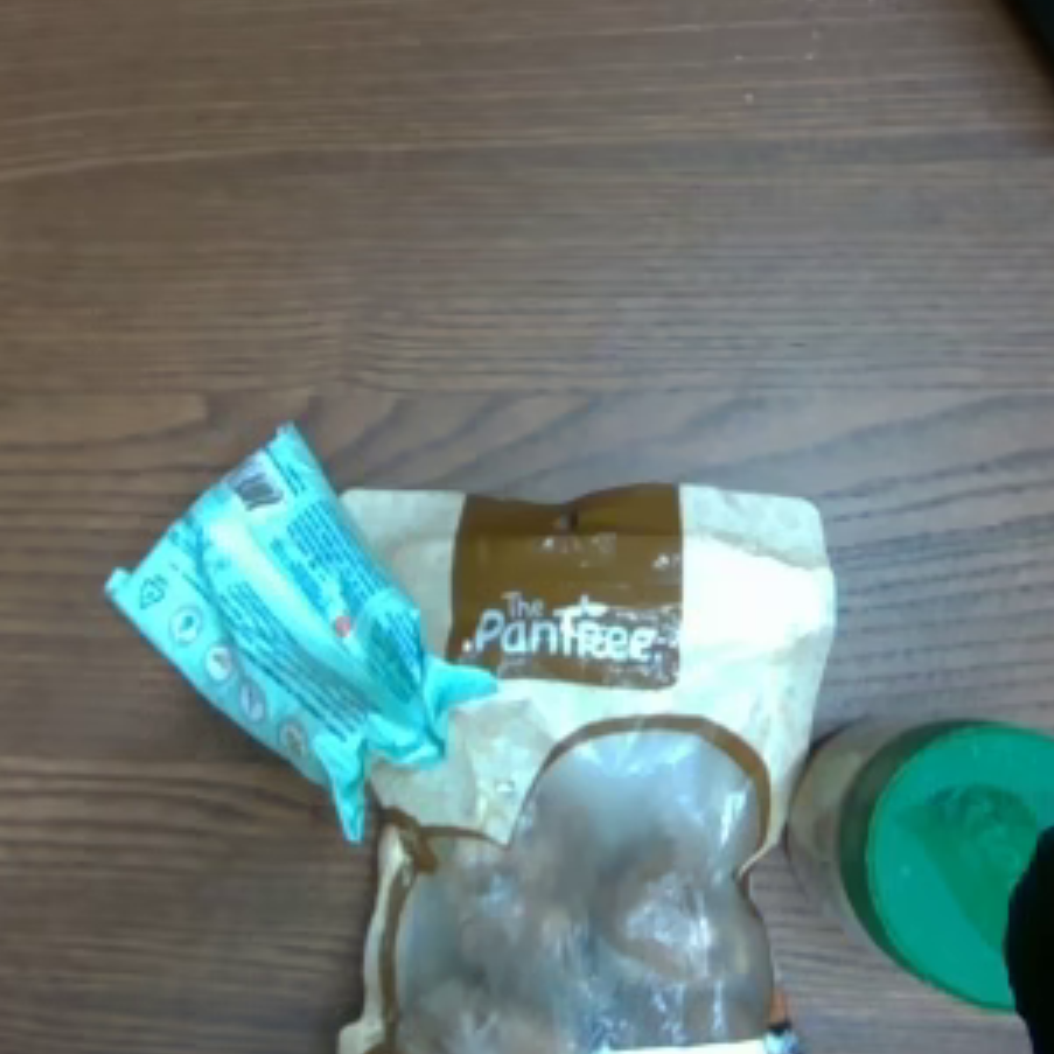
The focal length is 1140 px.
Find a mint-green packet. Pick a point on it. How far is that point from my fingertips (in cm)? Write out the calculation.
Where the fingertips would meet: at (411, 888), depth ≈ 9.5 cm
Mint-green packet: at (260, 600), depth ≈ 33.5 cm
Forward = object depth - fingertip depth = 33.5 - 9.5 = 24.0 cm
Right of the fingertips ≈ -4.7 cm
Down from the fingertips ≈ 0.0 cm
Straight-line distance = √(forward² + right² + down²) = √(24.0² + (-4.7)² + 0.0²) = 24.5 cm
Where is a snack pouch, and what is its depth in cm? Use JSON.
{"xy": [572, 989], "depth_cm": 30.9}
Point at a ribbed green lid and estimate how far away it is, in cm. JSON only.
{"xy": [968, 782], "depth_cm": 26.6}
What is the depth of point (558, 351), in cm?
38.2
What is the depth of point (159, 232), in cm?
40.4
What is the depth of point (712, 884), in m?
0.320
